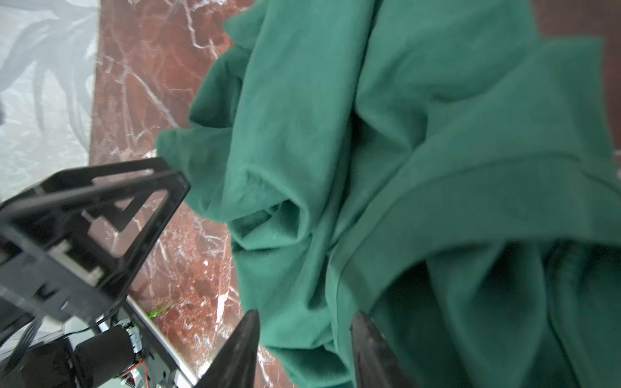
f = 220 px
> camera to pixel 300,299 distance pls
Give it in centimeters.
Approx. 14.8 centimeters
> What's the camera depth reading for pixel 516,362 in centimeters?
Approx. 6.7 centimeters
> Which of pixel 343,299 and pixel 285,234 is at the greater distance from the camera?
Pixel 285,234
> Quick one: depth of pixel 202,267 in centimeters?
Approx. 27.2 centimeters
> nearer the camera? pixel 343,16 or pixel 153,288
Pixel 343,16
